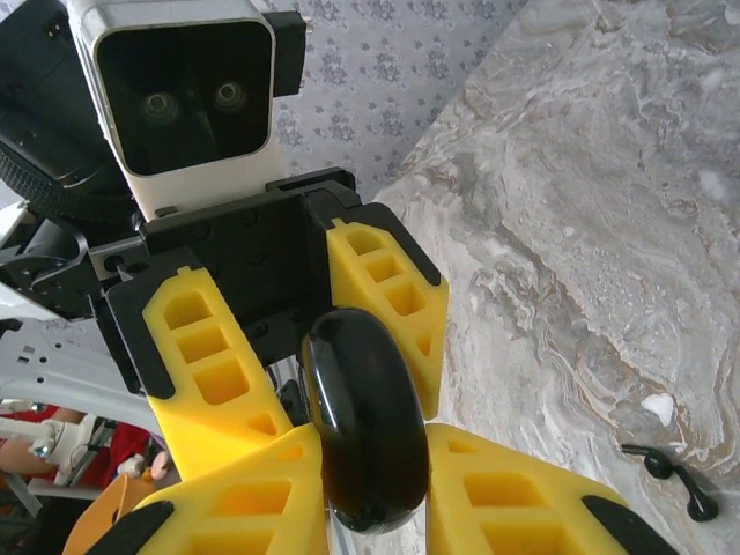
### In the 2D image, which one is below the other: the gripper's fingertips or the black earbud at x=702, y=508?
The black earbud at x=702, y=508 appears below the gripper's fingertips in the 2D image.

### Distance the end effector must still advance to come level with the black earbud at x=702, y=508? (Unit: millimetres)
Counting only the direction the gripper points, the black earbud at x=702, y=508 is ahead of the jaw tips by 107 millimetres.

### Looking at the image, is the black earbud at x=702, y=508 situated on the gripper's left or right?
The black earbud at x=702, y=508 lies to the gripper's right.

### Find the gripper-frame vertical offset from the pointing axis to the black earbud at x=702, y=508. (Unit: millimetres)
For the arm to point straight at the black earbud at x=702, y=508, its up/down shift in the gripper's own frame is 158 millimetres down.

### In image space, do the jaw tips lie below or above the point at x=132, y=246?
In the image, the jaw tips are below the point at x=132, y=246.

